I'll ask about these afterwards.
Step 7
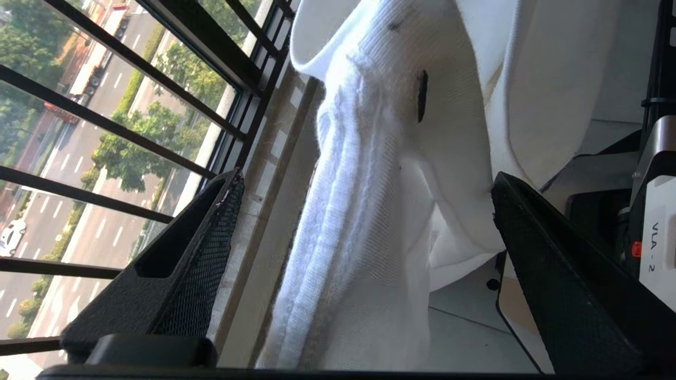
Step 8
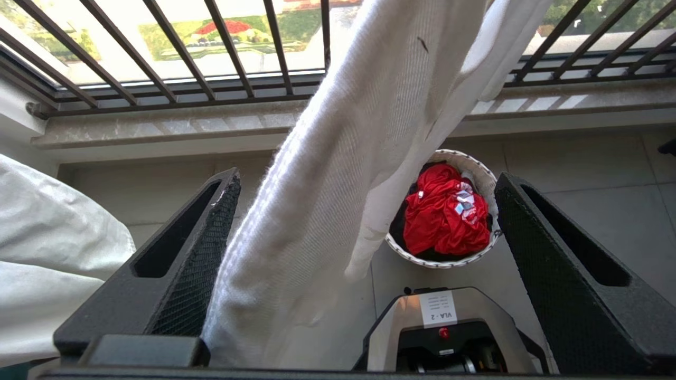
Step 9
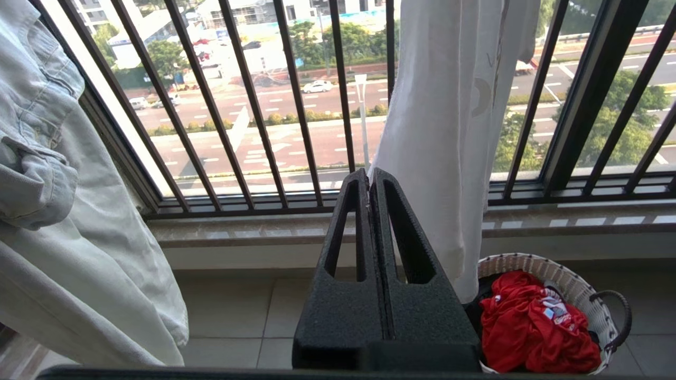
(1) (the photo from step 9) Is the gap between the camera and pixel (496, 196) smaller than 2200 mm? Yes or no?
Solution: yes
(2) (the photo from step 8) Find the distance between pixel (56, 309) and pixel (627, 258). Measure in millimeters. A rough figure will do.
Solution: 2112
